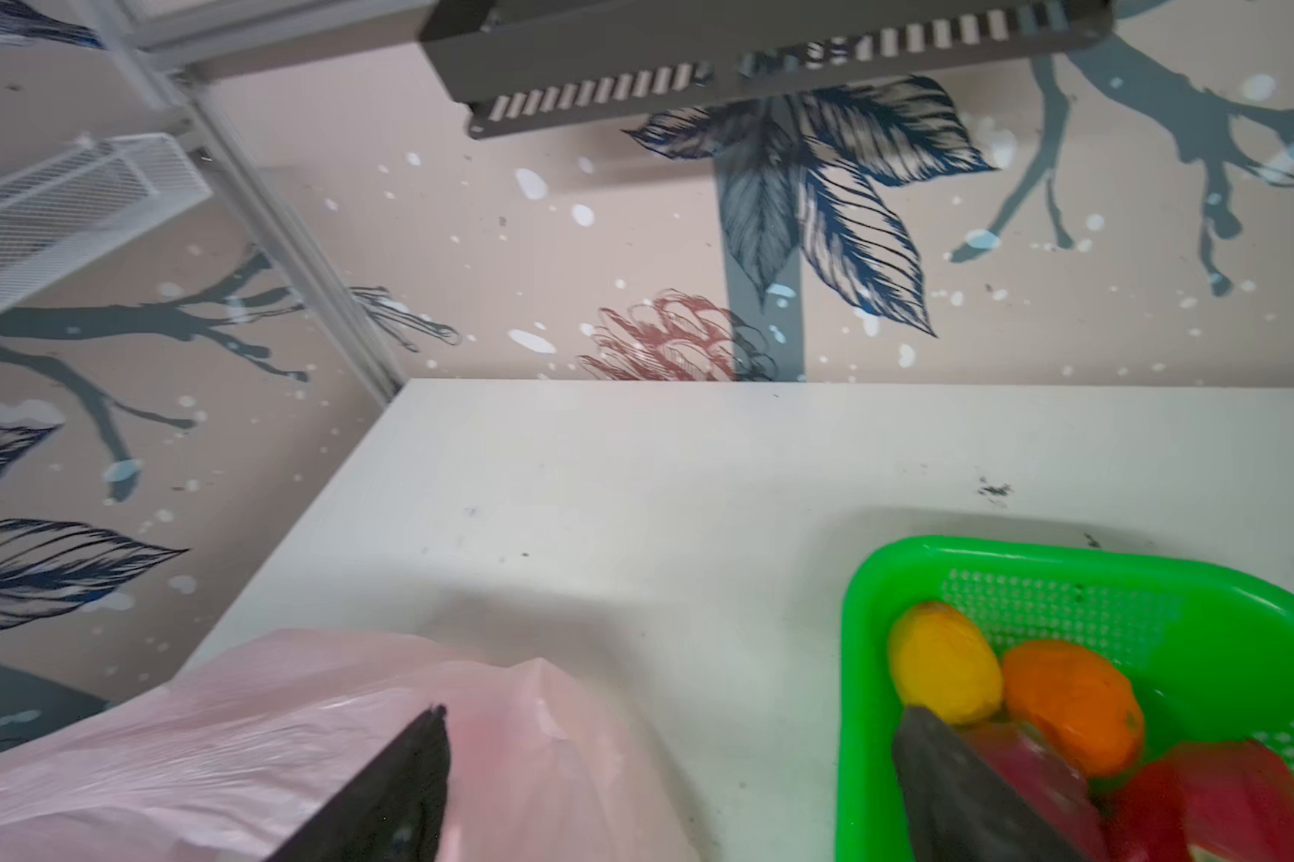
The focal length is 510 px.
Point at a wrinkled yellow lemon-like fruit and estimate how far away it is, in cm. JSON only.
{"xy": [946, 671], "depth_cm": 31.7}
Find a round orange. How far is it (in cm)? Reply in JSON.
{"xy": [1066, 690], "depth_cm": 29.6}
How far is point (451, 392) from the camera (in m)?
0.74
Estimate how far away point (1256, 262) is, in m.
0.44
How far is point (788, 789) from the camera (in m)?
0.35
